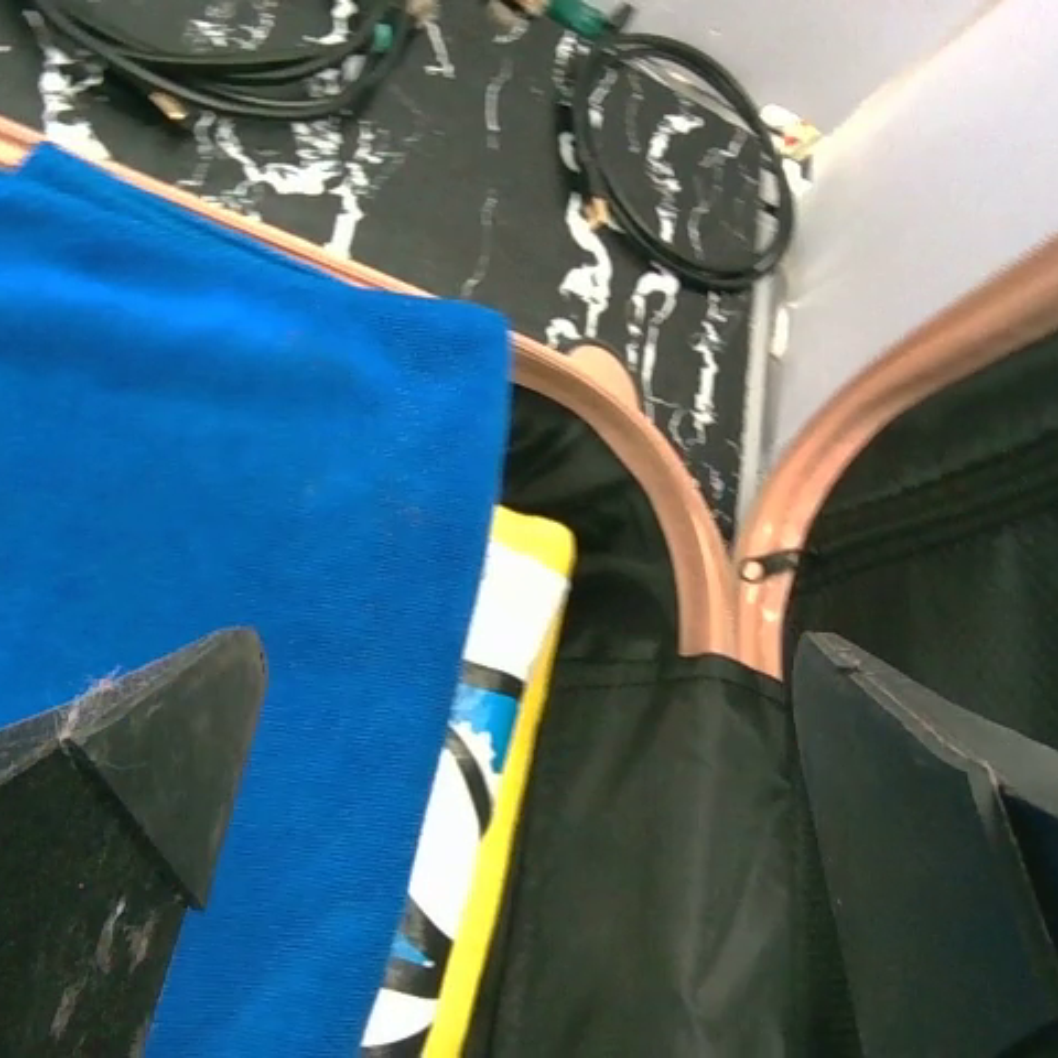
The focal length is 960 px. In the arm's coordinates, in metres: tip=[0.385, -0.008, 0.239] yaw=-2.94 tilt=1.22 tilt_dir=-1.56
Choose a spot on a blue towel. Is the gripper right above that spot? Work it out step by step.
Blue towel: at (162, 441)
Where the gripper would land: (340, 721)
Offset right in the picture ≈ -0.049 m
Offset up in the picture ≈ 0.063 m
Picture right, in the arm's axes = (cos(yaw), sin(yaw)) = (cos(-2.94), sin(-2.94)) = (-0.980, -0.200)
Picture up, in the arm's axes = (-sin(yaw), cos(yaw)) = (0.200, -0.980)
Move = offset right × picture right + offset up × picture up = -0.049 × (-0.980, -0.200) + 0.063 × (0.200, -0.980) = (0.061, -0.052) m
Goal = tip + move = (0.385, -0.008) + (0.061, -0.052) = (0.446, -0.060) m
Distance to move = √(0.061² + (-0.052)²) = 0.080 m
Lined up (within 0.02 m)? 0.080 ≥ 0.02, so no
